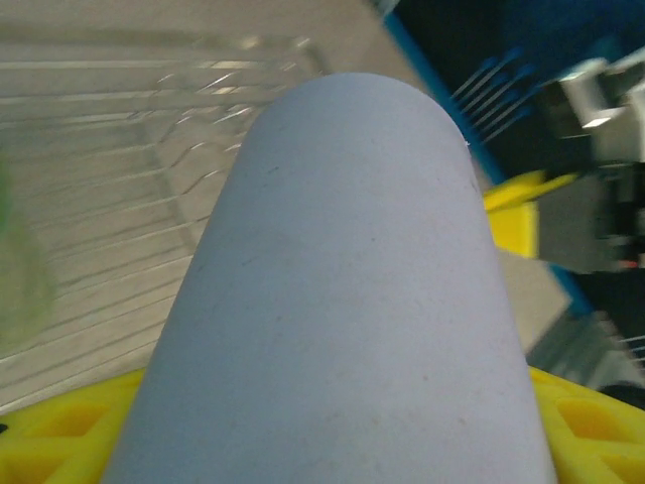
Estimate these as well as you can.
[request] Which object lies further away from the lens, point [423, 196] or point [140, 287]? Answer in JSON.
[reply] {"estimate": "point [140, 287]"}
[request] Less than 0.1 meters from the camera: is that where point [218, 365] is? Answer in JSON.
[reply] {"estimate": true}
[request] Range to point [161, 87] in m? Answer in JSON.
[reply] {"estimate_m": 0.450}
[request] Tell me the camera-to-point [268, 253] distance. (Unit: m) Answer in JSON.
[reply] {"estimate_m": 0.068}
